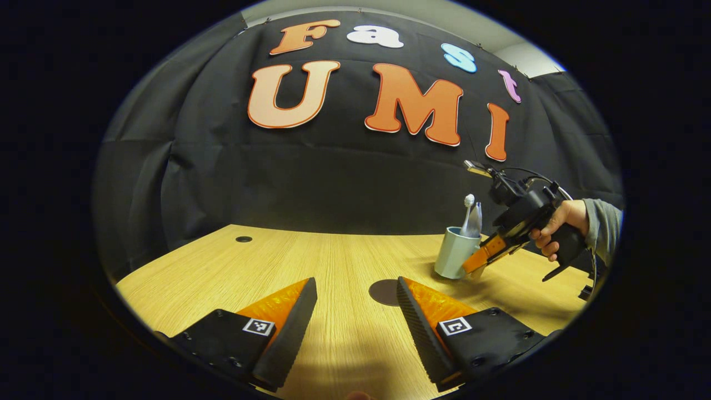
lens-to-cup near (452, 253) distance:
0.311 metres.
est. distance the cup near (452, 253) to the surface at (298, 318):
0.325 metres.
viewer distance to the surface at (444, 313):
0.081 metres.
the surface at (311, 106) camera distance:
0.472 metres.
estimated depth of the surface at (405, 227):
0.658 metres.
nearer item, the surface at (366, 98) vs the surface at (298, 318):
The surface at (298, 318).
